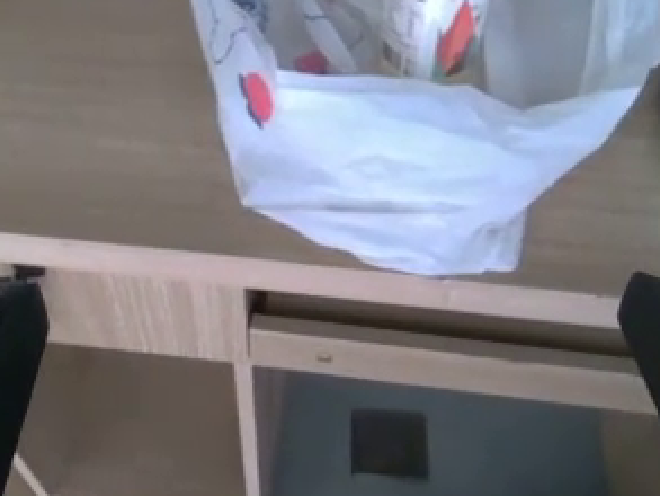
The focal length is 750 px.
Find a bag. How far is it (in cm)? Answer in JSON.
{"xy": [420, 109], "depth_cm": 37.5}
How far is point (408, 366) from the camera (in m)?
0.53
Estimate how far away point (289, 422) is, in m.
1.16
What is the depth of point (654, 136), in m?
0.49
